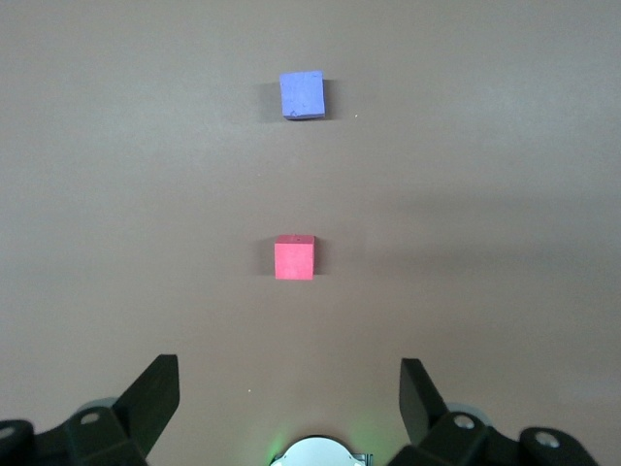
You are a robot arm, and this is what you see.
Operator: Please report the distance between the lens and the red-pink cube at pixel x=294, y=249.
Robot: 58.7 cm or so.
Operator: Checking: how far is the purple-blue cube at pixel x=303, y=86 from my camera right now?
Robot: It's 54.1 cm away.
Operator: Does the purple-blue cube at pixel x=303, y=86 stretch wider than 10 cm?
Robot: no
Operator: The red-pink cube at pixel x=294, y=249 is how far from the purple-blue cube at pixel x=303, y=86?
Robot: Looks like 24.2 cm.
